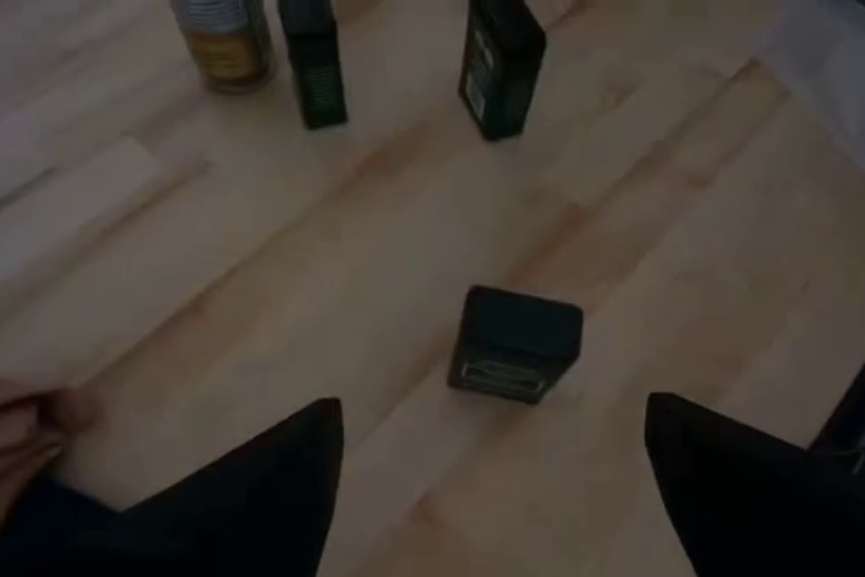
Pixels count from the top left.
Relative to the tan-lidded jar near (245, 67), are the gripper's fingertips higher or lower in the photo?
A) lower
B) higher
A
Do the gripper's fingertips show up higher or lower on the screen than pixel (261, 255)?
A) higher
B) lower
B
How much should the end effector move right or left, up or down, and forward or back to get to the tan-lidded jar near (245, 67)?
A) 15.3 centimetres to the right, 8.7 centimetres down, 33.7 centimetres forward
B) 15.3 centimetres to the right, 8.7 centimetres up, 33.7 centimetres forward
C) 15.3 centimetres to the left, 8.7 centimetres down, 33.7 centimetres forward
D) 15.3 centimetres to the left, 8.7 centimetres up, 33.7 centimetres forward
D
